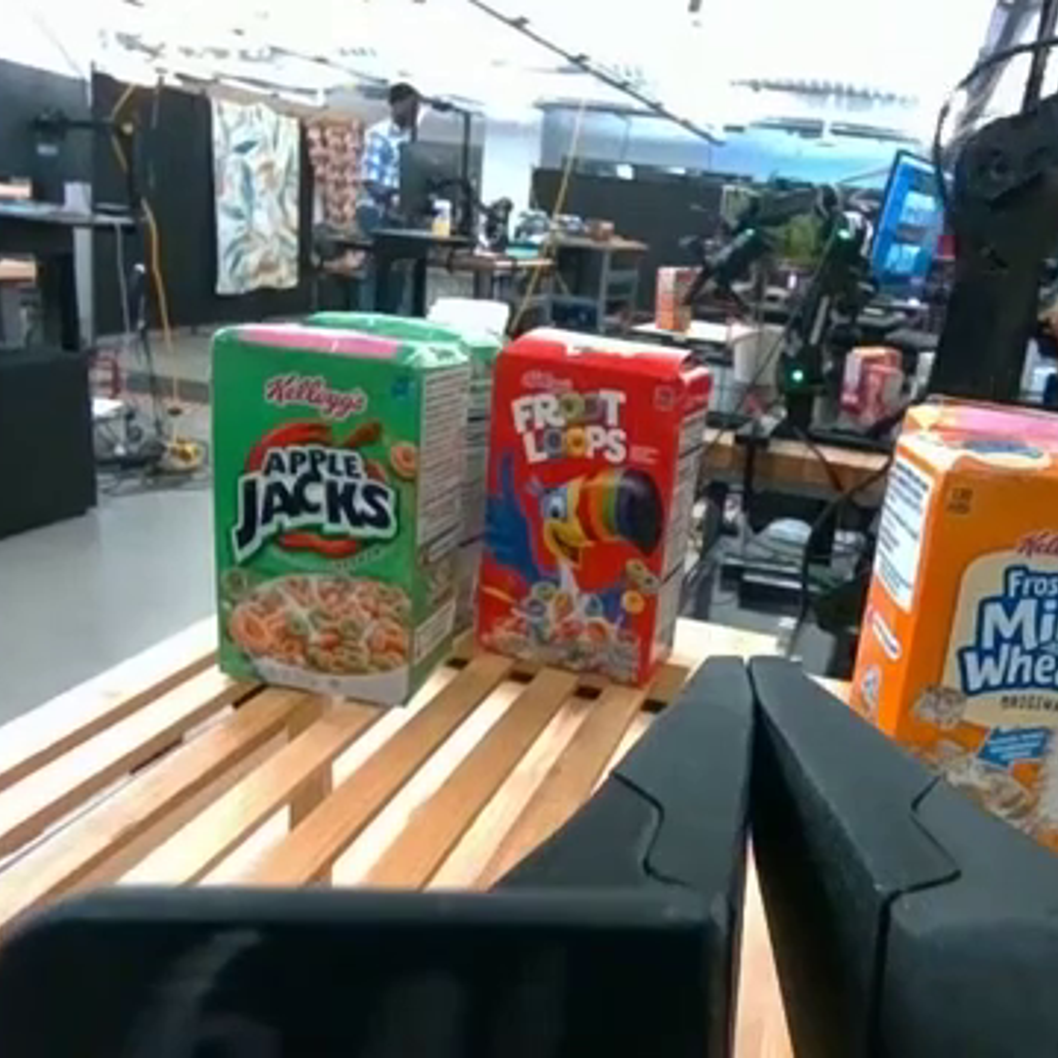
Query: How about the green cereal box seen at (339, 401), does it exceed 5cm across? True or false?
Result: true
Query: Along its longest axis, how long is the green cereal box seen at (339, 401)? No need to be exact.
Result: The longest side of the green cereal box seen at (339, 401) is approximately 12cm.
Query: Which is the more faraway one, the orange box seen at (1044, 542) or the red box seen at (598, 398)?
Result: Looking at the orange box seen at (1044, 542) and the red box seen at (598, 398), the one further back is the red box.
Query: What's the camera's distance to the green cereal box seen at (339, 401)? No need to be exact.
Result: The camera sees the green cereal box seen at (339, 401) at a depth of 30cm.
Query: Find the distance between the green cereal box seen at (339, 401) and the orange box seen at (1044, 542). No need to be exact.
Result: Going straight from the green cereal box seen at (339, 401) to the orange box seen at (1044, 542) covers 22cm.
